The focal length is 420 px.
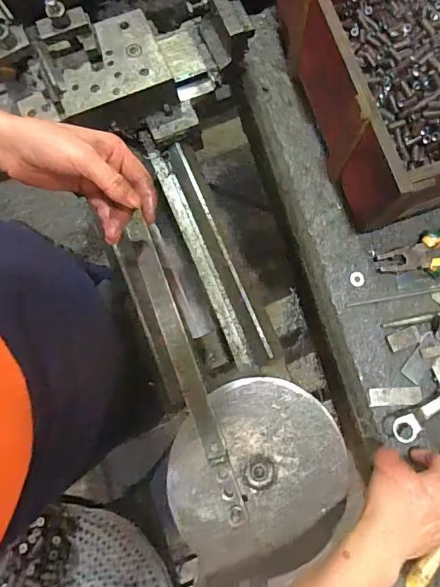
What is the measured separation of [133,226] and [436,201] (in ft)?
1.229

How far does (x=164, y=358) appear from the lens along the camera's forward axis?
1.654ft

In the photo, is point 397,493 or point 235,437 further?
point 235,437

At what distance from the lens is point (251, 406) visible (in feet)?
1.588

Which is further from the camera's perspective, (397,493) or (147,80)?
(147,80)

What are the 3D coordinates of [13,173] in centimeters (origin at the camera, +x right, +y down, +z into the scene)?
(-16.7, -10.1, 35.9)

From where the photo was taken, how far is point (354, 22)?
0.519 m

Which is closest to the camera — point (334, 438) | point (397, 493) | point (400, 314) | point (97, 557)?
point (397, 493)

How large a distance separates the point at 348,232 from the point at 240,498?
0.328m

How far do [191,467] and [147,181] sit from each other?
0.299m

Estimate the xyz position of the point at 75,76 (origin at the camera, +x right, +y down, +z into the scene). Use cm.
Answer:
(-17.1, -26.3, 50.0)

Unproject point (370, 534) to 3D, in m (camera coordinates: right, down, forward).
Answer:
(0.137, 0.210, 0.400)

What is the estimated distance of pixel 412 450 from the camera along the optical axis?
49.0 cm

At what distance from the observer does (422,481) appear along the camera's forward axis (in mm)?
416

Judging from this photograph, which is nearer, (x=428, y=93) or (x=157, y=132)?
(x=428, y=93)

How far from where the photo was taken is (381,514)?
40.5 cm

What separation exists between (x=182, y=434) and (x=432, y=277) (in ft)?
1.159

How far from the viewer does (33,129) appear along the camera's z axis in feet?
1.100

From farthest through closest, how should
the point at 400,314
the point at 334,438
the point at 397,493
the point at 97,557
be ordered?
the point at 97,557 > the point at 400,314 > the point at 334,438 > the point at 397,493

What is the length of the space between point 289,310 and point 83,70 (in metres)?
0.429

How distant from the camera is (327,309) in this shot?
0.531 m

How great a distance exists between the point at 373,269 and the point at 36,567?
58.6cm

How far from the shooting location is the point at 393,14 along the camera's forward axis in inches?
19.70
